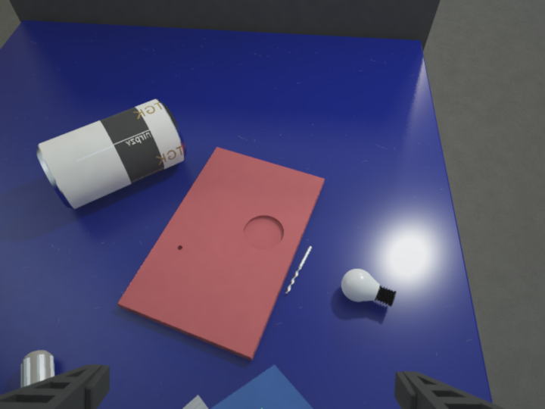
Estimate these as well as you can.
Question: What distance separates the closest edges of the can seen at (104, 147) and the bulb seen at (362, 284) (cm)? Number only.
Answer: 19.3

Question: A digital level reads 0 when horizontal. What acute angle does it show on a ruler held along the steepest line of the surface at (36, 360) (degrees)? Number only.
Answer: 7

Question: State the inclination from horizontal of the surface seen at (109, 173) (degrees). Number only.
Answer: 73

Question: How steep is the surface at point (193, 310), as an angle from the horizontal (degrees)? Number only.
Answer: 0

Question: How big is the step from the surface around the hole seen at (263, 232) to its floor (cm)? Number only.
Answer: 0.4

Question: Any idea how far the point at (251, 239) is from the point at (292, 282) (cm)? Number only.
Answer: 5.5

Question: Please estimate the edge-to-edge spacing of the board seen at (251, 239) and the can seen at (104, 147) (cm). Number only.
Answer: 2.0

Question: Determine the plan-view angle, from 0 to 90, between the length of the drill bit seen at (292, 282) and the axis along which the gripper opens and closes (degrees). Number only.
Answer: 64

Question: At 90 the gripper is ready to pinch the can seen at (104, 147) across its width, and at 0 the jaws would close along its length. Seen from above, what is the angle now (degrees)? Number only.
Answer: 33

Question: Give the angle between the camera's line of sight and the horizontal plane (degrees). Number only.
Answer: 54

